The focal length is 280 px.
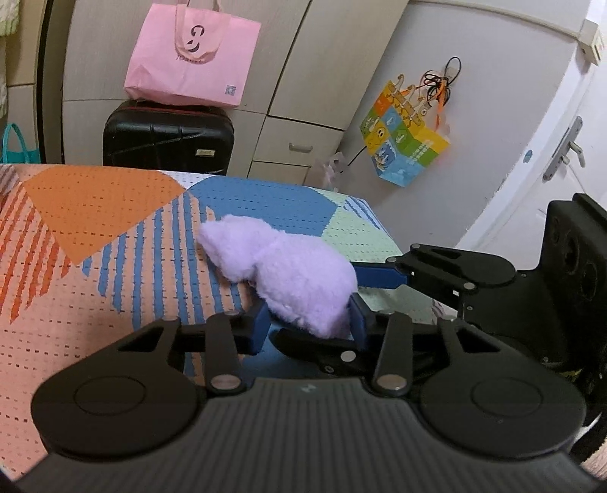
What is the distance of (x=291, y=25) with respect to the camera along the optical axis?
2.272 feet

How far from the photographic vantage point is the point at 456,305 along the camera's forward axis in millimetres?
156

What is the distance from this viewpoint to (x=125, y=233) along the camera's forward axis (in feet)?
0.561

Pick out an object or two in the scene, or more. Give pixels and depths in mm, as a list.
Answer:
- fluffy lilac plush toy (281, 273): 157 mm
- patterned bed cover (114, 235): 165 mm

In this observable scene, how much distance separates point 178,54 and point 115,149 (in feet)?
0.925

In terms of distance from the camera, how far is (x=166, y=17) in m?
0.489

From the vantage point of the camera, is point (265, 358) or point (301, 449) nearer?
point (301, 449)

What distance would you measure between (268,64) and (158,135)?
0.418 metres

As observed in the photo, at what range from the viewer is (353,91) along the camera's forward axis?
3.115 feet

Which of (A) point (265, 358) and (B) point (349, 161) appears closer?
(A) point (265, 358)

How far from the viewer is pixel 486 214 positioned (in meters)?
0.594

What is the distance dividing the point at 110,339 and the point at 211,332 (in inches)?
3.28

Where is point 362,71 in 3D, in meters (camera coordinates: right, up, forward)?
(0.206, 0.592, 0.899)

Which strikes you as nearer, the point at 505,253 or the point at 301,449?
the point at 301,449

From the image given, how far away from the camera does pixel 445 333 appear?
0.270 feet

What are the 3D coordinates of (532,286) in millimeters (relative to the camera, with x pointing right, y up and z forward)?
(140, -33, 132)

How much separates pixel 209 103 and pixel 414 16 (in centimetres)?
79.6

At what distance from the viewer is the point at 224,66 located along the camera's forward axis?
1.986 ft
